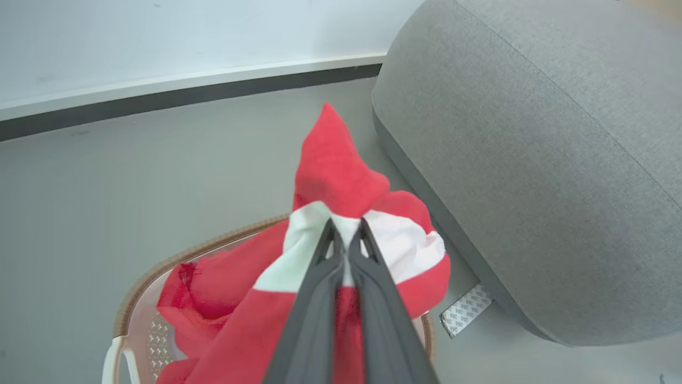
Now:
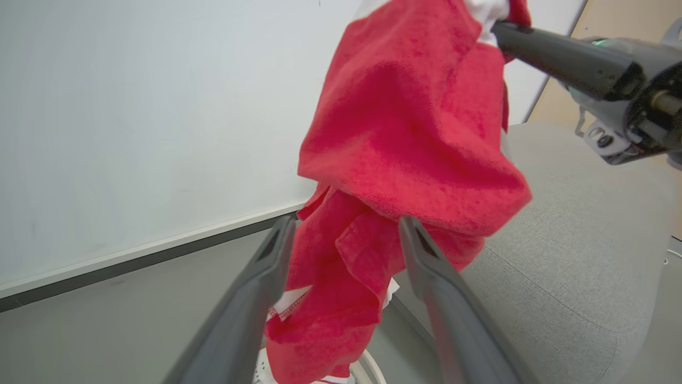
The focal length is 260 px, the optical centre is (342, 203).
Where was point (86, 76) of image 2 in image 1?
out of view
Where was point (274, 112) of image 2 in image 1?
out of view
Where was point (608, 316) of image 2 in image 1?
out of view
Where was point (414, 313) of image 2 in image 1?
[452, 212]
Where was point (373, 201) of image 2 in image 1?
moved
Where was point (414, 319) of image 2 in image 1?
[448, 219]
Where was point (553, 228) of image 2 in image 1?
out of view
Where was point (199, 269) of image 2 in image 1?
[182, 126]
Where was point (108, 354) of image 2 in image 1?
[70, 214]
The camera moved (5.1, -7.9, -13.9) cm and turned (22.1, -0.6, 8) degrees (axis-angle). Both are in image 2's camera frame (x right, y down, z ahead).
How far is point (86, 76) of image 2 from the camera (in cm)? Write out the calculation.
Same point in image 1: out of view, so can't triangulate
Depth by eye ≈ 41.6 cm
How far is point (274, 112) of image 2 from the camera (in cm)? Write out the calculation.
Same point in image 1: out of view, so can't triangulate
Depth by eye ≈ 64.6 cm
